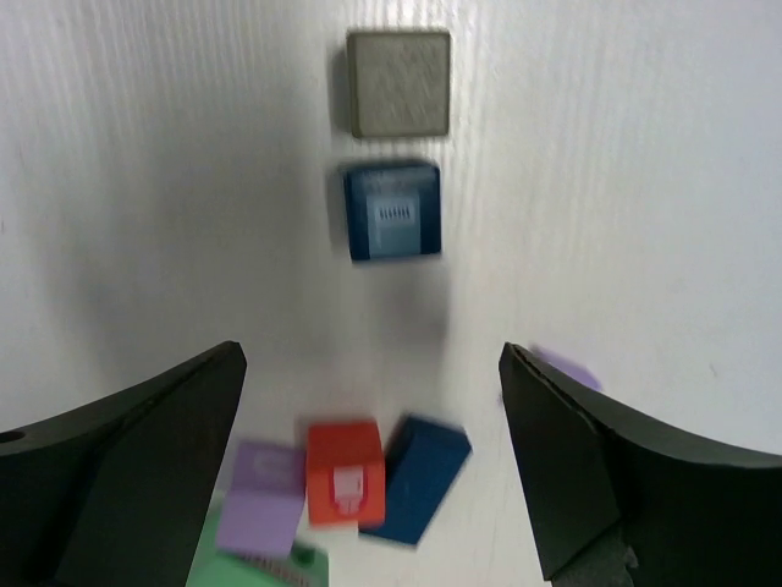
After rotating the image 180 degrees, would the long dark blue block at column 428, row 453 be shown higher than the green block at column 215, row 569?
No.
Passing an item from the spot of the long dark blue block at column 428, row 453 to the spot of the purple cube at column 264, row 500, which image direction does it move: right or left?
Left.
Swiping the green block at column 215, row 569 away from the gripper: left or right, from the camera's view?
Left.
To drag the long dark blue block at column 428, row 453 away from the purple cube at column 264, row 500, should I pull it rightward in the picture?
Yes.
